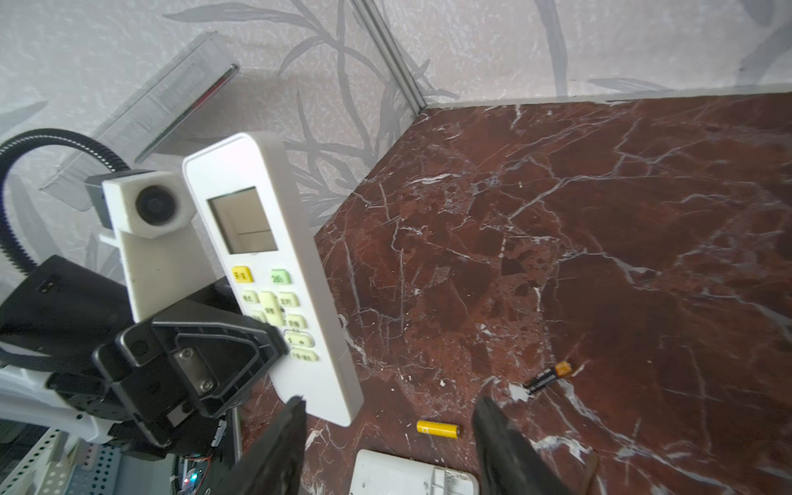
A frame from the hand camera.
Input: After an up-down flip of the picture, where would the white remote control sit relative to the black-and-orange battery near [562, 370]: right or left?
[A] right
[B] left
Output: B
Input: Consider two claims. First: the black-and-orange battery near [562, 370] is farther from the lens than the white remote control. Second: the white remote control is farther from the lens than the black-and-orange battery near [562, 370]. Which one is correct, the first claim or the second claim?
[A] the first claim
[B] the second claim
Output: A
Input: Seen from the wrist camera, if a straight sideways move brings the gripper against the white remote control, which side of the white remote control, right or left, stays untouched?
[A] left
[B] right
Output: A
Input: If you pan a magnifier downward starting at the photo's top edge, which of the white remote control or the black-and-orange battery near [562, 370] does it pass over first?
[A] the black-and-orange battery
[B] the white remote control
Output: B
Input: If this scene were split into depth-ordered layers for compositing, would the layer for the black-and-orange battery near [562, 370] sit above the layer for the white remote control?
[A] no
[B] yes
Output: A
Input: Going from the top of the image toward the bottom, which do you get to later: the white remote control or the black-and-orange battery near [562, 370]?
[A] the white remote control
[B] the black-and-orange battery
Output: B
